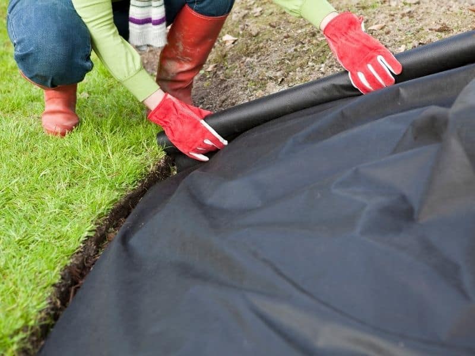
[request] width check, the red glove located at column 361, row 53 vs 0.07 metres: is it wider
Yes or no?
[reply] yes
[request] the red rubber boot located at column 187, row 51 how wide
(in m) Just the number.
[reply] 0.12
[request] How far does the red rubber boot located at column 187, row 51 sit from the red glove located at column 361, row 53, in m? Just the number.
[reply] 0.56
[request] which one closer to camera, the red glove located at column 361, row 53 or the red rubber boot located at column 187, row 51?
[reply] red glove
